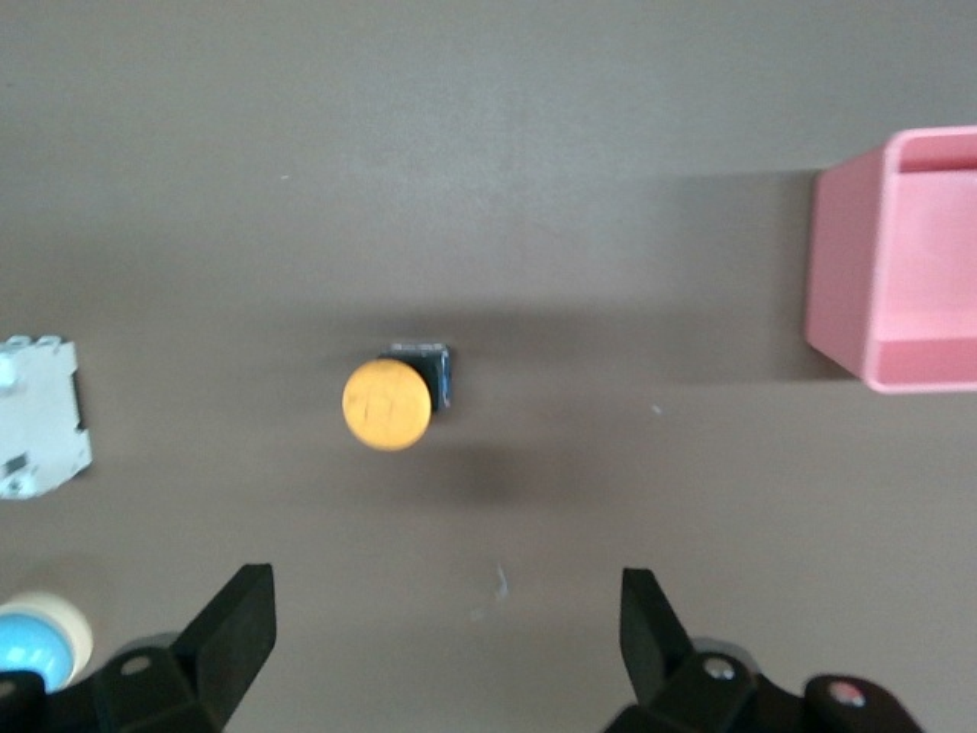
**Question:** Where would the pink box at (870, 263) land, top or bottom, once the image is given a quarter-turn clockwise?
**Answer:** bottom

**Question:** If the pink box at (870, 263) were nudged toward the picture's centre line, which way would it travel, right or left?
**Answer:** left

